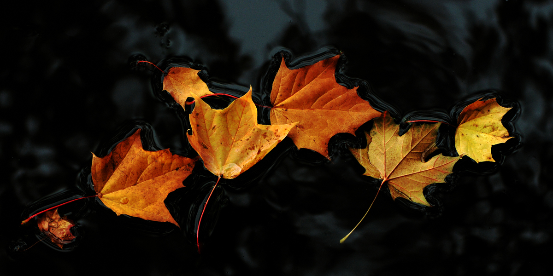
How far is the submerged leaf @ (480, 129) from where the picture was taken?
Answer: About 305 millimetres.
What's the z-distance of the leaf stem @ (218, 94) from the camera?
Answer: About 316 millimetres.
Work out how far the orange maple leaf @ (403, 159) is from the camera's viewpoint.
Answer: About 296 millimetres.
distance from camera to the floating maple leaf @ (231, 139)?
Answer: About 280 millimetres.
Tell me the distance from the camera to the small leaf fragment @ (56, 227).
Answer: About 303 millimetres.
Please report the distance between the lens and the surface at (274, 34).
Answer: About 328 millimetres.
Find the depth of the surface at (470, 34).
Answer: About 328 millimetres.
